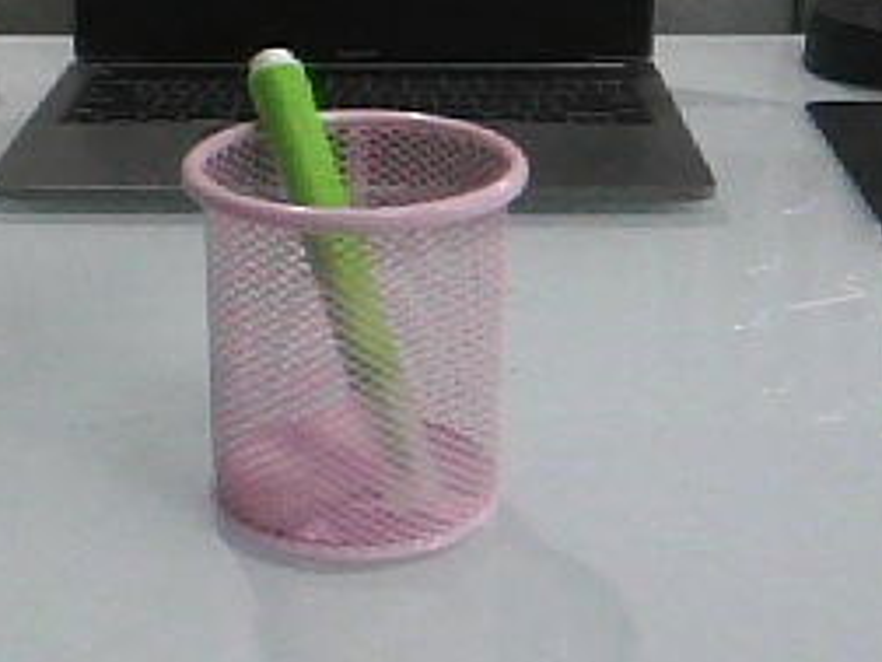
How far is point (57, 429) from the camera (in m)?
0.54
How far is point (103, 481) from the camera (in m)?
0.51
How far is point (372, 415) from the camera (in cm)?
43.7
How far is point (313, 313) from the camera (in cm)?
42.5
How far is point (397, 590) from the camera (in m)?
0.45
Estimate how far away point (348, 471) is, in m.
0.44
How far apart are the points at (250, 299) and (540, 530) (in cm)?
10.7
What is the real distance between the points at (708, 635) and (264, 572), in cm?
11.6
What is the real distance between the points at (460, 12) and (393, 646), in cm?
53.0
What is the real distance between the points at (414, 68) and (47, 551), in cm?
48.7
